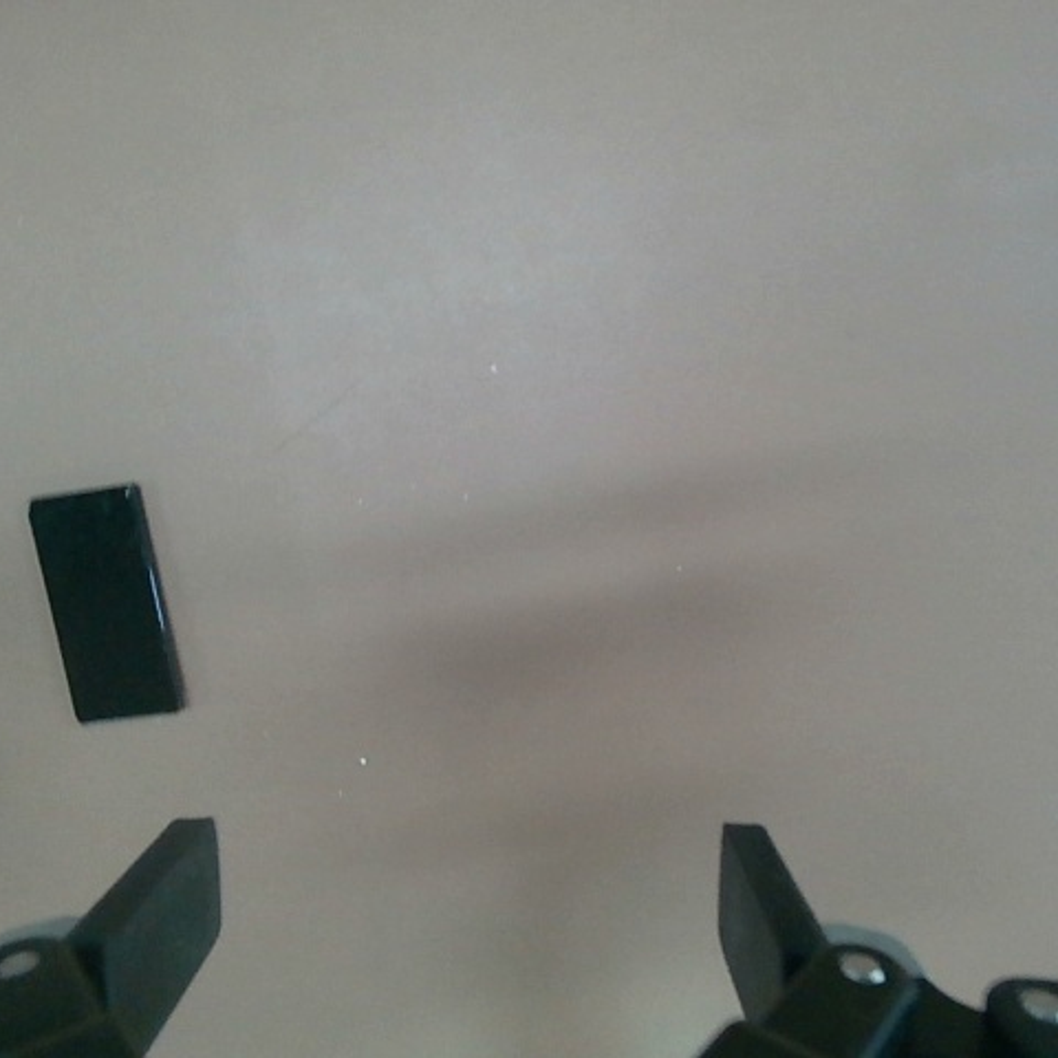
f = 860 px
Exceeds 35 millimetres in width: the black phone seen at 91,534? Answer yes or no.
yes
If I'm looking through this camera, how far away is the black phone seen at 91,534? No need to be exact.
roughly 56 centimetres
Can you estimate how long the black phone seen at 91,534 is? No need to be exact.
roughly 15 centimetres
